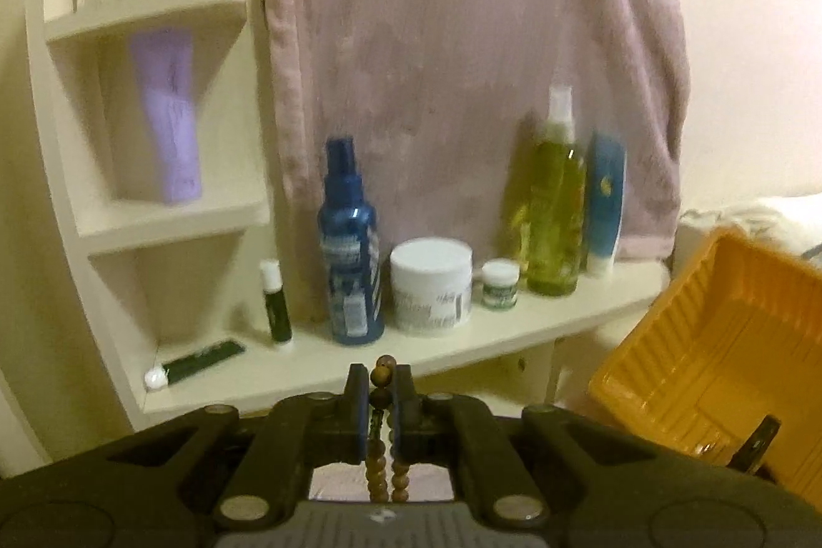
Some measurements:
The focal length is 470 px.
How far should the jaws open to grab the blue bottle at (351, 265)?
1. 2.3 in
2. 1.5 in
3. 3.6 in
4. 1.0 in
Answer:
2
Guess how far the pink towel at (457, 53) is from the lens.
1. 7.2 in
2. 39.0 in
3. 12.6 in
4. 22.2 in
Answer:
3
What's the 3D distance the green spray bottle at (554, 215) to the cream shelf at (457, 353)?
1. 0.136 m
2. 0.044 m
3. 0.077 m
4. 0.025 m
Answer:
1
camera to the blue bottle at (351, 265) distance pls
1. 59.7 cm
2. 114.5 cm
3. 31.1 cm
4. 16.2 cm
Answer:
3
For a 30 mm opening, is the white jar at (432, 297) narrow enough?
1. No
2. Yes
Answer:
1
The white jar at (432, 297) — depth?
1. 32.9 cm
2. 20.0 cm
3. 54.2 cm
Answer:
1
